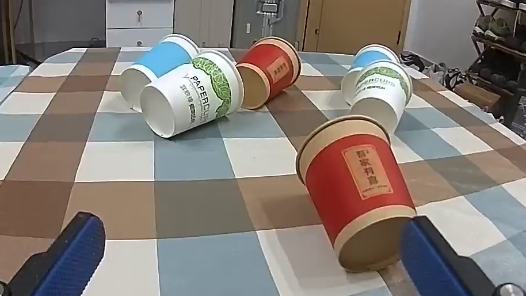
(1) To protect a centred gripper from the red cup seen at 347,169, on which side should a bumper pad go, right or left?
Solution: right
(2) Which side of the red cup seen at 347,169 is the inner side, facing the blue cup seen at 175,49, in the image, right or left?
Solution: left
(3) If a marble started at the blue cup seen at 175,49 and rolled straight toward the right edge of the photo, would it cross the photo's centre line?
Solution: yes
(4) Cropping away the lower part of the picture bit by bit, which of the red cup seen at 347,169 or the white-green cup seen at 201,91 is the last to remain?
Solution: the white-green cup
